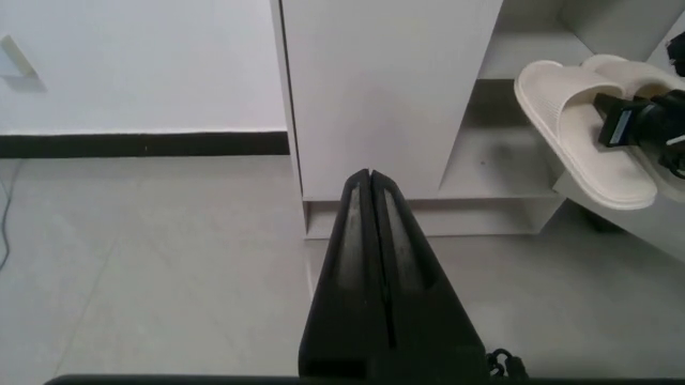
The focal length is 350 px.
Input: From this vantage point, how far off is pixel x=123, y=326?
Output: Its depth is about 51.0 cm.
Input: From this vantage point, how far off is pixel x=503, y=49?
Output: Its depth is about 44.9 cm.
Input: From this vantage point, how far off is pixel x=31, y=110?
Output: Its depth is about 62.1 cm.
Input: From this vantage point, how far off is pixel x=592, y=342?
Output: Its depth is about 50.9 cm.
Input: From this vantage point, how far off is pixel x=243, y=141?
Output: Its depth is about 67.8 cm.
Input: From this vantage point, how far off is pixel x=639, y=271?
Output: Its depth is about 58.0 cm.
